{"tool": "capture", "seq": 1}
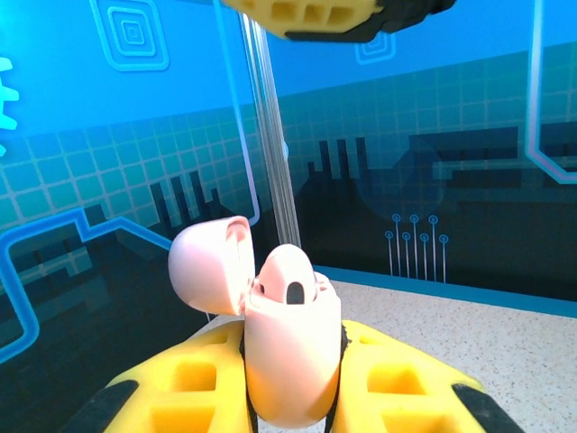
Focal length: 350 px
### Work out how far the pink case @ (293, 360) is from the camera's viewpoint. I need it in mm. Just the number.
64

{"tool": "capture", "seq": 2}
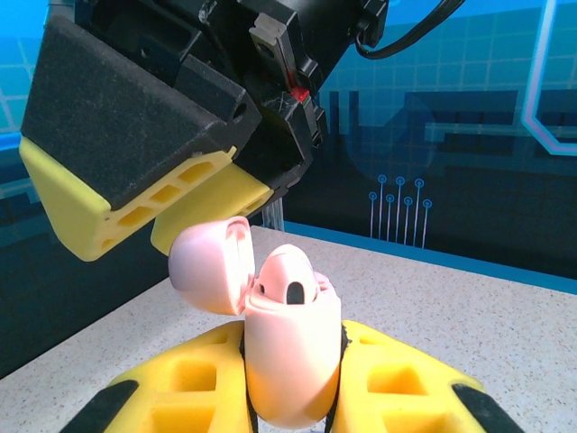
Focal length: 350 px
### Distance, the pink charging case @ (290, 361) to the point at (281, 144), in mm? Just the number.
107

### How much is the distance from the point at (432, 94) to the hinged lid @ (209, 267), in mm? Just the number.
632

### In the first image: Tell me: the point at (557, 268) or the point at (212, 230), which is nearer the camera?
point at (212, 230)

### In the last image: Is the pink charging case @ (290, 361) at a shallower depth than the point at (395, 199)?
Yes.

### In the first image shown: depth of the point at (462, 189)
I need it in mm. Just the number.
634

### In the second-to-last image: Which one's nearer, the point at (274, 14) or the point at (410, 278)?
point at (274, 14)

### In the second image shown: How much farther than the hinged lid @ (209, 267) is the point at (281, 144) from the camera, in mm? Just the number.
84

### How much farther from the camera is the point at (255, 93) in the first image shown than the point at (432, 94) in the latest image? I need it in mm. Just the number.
173

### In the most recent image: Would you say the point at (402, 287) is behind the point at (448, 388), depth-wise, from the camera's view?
Yes.

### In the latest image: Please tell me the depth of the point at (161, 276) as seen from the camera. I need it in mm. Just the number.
644

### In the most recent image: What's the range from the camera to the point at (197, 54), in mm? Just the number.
97

